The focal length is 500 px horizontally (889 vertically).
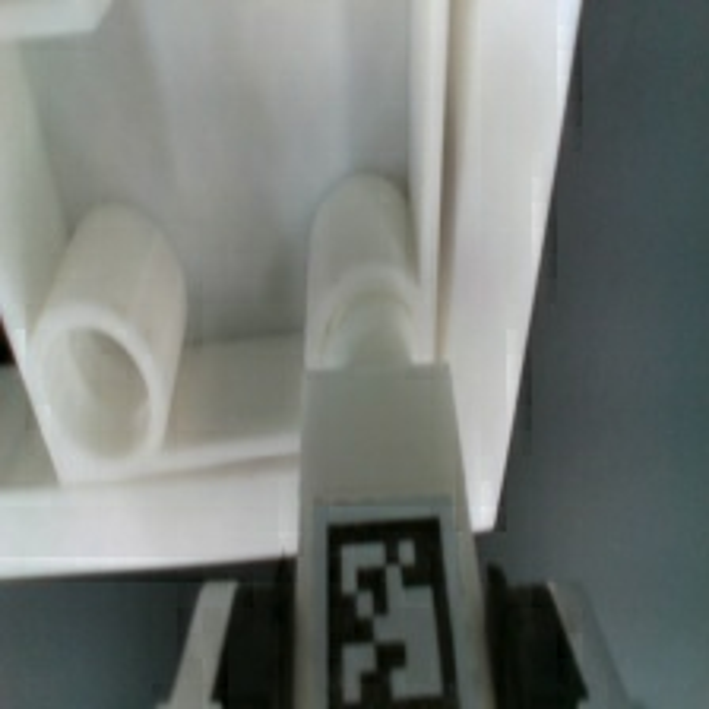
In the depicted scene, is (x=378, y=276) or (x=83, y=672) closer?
(x=378, y=276)

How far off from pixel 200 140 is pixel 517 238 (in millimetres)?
81

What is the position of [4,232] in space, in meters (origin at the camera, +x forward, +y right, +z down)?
(0.111, -0.079, -0.014)

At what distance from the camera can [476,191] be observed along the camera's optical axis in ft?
0.364

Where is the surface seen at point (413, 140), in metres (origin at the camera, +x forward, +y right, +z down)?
(0.129, 0.014, -0.030)

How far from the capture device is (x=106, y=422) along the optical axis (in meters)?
0.137

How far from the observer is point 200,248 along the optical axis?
5.61 inches

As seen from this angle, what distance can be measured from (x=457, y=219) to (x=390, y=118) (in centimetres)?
2.9

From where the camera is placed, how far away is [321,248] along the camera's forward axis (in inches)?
5.28

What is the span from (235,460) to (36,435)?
0.195 ft

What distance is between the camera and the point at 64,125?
4.98 inches

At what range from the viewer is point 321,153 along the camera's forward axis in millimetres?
134

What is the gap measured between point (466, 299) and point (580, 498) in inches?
4.01

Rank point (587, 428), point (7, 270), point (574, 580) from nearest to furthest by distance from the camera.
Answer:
point (7, 270)
point (587, 428)
point (574, 580)

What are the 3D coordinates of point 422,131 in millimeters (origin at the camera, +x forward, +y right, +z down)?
(113, 14, -28)

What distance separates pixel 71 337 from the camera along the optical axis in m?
0.132

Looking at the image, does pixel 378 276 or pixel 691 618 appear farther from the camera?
pixel 691 618

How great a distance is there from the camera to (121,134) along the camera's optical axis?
0.423 ft

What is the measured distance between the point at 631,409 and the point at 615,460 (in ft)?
0.049

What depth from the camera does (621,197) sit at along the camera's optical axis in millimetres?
146

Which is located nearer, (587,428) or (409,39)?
(409,39)

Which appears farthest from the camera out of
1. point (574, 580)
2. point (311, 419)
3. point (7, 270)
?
point (574, 580)

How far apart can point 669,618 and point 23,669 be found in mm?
286
